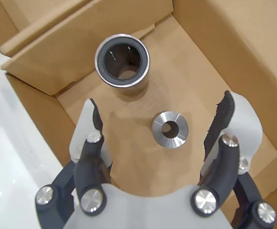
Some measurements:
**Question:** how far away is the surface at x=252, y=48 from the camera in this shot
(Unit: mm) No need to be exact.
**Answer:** 129 millimeters

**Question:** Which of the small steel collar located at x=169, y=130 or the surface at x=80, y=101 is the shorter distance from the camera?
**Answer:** the small steel collar located at x=169, y=130

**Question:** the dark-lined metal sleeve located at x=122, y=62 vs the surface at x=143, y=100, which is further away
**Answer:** the surface at x=143, y=100

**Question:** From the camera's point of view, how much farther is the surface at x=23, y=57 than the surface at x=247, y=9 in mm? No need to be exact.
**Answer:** 32 millimeters

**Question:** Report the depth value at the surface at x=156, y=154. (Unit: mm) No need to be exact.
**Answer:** 208 millimeters

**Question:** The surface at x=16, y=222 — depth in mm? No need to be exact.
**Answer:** 230 millimeters

